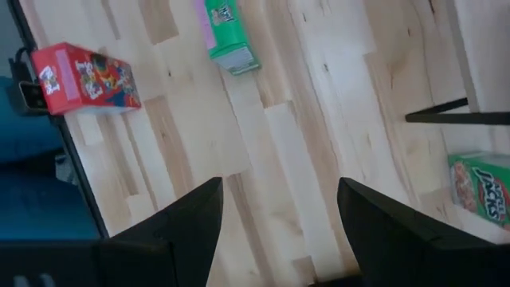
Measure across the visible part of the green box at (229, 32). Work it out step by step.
Actual size ≈ 4.1 cm
Opposite edges: (206, 42), (244, 27)
Size in pixels = √((244 − 206)² + (42 − 27)²) = 41 px
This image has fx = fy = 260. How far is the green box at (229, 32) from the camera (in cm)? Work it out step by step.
Depth = focal length × actual size ÷ size in pixels = 260 × 4.1 ÷ 41 = 26.0 cm
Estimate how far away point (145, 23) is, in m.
0.39
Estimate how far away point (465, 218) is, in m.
0.37
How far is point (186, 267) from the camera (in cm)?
6.6
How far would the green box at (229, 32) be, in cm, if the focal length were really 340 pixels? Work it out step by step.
Depth = focal length × actual size ÷ size in pixels = 340 × 4.1 ÷ 41 = 34.0 cm
